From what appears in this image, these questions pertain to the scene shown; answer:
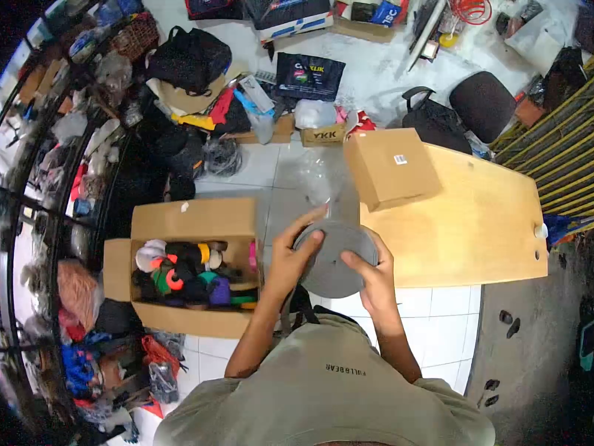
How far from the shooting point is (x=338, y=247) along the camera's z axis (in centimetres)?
35.0

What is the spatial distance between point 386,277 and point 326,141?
1.447m

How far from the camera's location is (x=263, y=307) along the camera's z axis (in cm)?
35.2

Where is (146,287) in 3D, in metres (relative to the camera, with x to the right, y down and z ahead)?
(-0.751, 0.302, 0.917)

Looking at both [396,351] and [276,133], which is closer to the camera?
[396,351]

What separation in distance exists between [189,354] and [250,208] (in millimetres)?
1271

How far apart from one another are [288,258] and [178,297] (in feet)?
2.802

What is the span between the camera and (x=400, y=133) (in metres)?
0.724

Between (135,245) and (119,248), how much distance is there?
11.0cm

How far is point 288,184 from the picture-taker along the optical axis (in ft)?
5.352

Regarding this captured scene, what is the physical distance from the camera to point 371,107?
5.136ft

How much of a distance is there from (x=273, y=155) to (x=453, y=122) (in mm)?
1417

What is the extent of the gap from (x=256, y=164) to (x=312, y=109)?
574mm

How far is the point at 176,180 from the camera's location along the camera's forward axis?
1.523 m

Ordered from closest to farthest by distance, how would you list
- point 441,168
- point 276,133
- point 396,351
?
point 396,351
point 441,168
point 276,133

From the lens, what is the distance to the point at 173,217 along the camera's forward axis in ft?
3.072

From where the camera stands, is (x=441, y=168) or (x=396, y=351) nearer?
(x=396, y=351)

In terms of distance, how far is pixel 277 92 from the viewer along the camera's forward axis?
1380 millimetres

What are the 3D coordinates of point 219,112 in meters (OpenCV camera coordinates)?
(-0.493, -0.688, 1.256)

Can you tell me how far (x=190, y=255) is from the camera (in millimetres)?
956

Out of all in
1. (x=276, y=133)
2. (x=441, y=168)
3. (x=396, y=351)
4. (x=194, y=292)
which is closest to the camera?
(x=396, y=351)

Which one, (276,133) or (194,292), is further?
(276,133)

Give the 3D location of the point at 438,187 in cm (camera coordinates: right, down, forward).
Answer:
(51.1, -13.5, 71.5)
